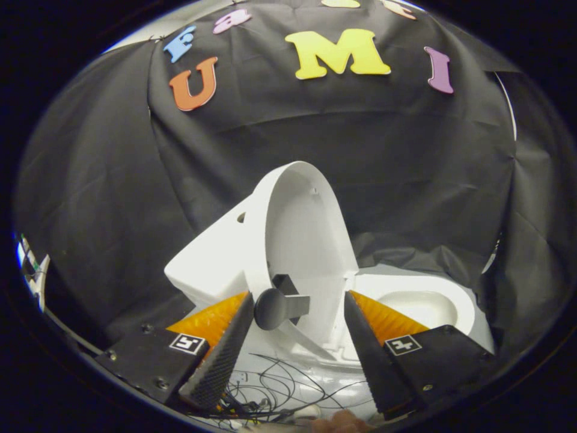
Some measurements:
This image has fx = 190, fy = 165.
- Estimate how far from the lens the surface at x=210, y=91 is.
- 72.9 cm
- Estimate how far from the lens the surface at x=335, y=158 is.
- 86.7 cm
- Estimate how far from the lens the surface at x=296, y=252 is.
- 35.4 cm
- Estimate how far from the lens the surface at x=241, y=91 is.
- 72.4 cm
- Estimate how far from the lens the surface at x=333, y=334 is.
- 35.9 cm
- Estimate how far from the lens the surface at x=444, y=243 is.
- 89.1 cm
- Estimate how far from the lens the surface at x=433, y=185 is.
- 81.2 cm
